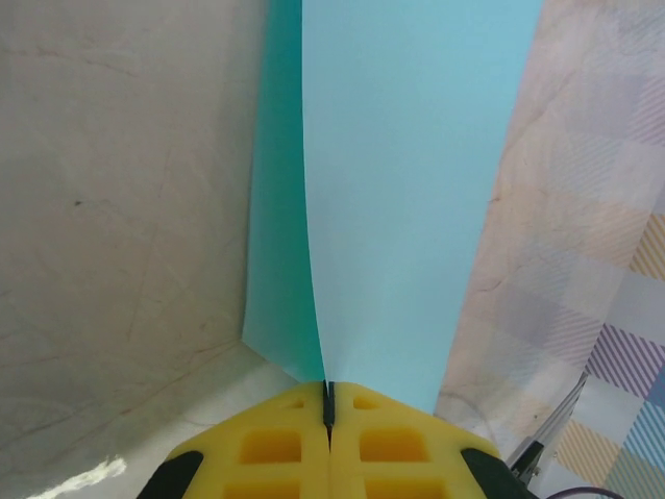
Is the paper at <405, 186> farther from the camera than the spot at pixel <634, 385>?
Options: Yes | No
No
Checking: how far is the spot at pixel <287, 347> from my camera right now?
Options: 10.4 cm | 22.2 cm | 4.9 cm
10.4 cm
From where the camera stands, is the spot at pixel <185, 318> or the spot at pixel <500, 414> closer?
Options: the spot at pixel <500, 414> | the spot at pixel <185, 318>
the spot at pixel <185, 318>
What's the z-distance of the spot at pixel <293, 149> from the camera?
Options: 8.5 cm | 14.5 cm
8.5 cm
For the spot at pixel <516, 468> and the spot at pixel <605, 419>, which is farther from the camera?
Options: the spot at pixel <605, 419> | the spot at pixel <516, 468>
the spot at pixel <605, 419>
